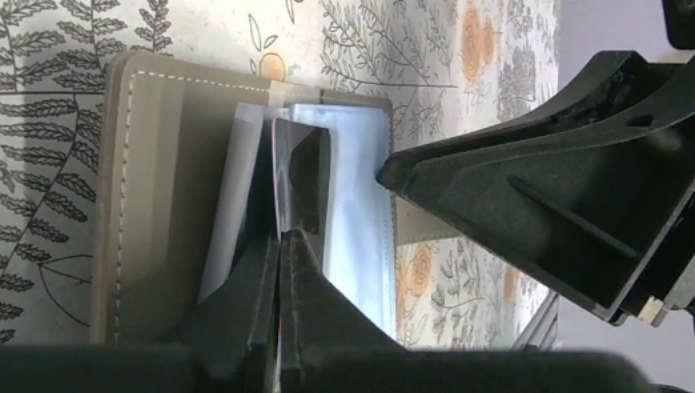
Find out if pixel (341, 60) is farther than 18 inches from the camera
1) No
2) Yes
1
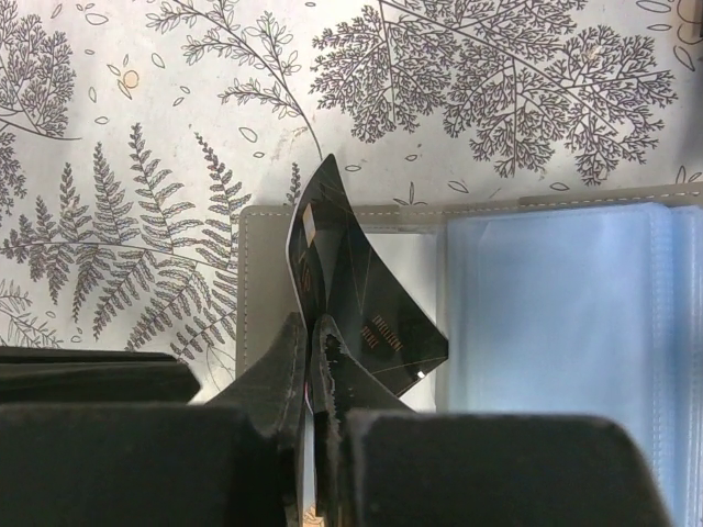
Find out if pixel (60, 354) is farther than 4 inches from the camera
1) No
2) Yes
2
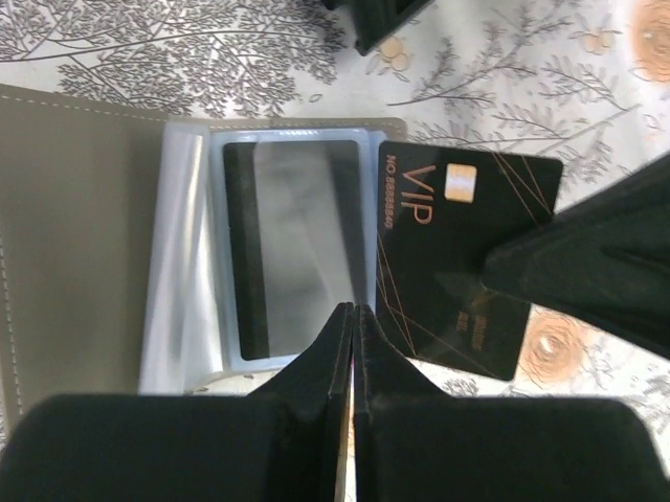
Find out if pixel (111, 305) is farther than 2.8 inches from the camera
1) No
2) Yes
2
